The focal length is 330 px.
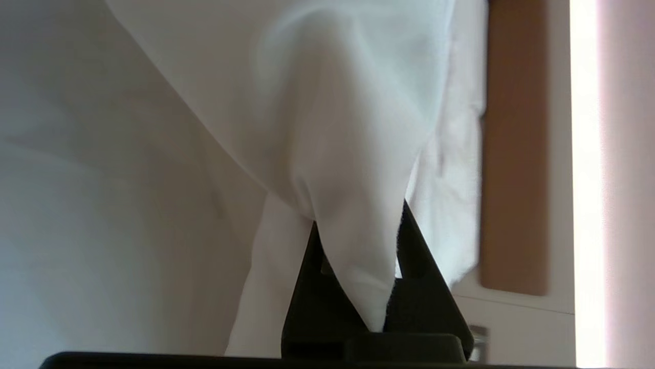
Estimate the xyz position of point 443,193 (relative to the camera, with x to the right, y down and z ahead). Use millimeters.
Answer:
(307, 12, 888)

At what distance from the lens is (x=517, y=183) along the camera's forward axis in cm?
133.5

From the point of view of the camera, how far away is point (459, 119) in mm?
1122

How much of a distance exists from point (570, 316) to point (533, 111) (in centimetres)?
79.2

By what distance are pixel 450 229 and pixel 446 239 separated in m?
0.041

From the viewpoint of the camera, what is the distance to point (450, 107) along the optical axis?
1047 mm

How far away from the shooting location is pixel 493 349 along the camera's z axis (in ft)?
4.146

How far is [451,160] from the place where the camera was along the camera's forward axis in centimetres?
100.4

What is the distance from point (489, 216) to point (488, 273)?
0.229 meters

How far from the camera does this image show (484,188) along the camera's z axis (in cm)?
139.1

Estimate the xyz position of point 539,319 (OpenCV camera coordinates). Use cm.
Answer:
(78.0, 48.3, 122.5)

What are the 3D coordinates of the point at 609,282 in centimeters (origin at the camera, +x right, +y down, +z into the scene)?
(96.9, 31.9, 113.8)

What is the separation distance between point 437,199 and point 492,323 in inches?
30.32

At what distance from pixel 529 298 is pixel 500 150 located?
23.24 inches

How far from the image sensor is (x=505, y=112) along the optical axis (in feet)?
4.564

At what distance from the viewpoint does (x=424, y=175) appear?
77.9 centimetres

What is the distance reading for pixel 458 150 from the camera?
107.3cm

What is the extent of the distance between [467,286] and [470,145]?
0.577 m
